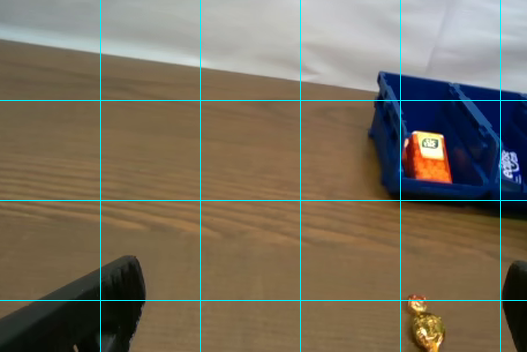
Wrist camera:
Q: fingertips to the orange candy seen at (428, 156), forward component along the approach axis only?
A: ~0.281 m
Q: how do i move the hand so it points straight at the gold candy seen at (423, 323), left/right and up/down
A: 0.069 m right; 0.155 m down
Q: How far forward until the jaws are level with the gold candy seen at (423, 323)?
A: ~0.112 m
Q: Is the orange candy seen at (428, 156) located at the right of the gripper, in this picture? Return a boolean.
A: True
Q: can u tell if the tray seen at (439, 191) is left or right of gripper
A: Right
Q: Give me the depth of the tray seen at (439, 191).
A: ~0.374 m
